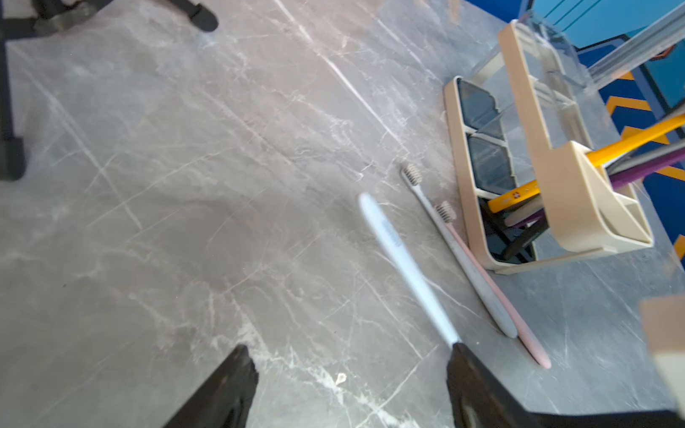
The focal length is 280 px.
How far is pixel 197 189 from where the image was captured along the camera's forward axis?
0.199 meters

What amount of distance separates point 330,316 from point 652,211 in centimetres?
70.3

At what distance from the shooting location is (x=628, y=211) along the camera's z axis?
0.233 m

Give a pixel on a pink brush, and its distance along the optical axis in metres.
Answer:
[495,287], 0.280 metres

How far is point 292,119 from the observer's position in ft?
0.814

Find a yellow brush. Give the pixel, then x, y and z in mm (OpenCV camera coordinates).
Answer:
[640, 135], at (219, -54, 198)

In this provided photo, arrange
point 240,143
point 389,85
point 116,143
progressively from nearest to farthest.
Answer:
point 116,143 < point 240,143 < point 389,85

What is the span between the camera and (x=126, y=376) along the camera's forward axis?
157 millimetres

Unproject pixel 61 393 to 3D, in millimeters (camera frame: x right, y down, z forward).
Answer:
(-135, 80, 146)

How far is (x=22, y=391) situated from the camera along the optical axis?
141mm

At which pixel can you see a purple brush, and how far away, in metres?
[668,159], 0.215 metres

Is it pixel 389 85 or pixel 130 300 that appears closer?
pixel 130 300

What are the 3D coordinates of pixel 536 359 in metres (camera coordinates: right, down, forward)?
(0.189, 0.132, 0.276)

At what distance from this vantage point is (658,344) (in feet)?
0.339

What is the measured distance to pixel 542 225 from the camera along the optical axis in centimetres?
26.0

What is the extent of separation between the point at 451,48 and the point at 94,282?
466 millimetres

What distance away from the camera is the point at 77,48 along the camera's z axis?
19.4 centimetres

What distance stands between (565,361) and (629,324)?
16.5 cm

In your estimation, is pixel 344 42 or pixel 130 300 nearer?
pixel 130 300

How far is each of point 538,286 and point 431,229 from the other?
0.155 m

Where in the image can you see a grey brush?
[460,252]
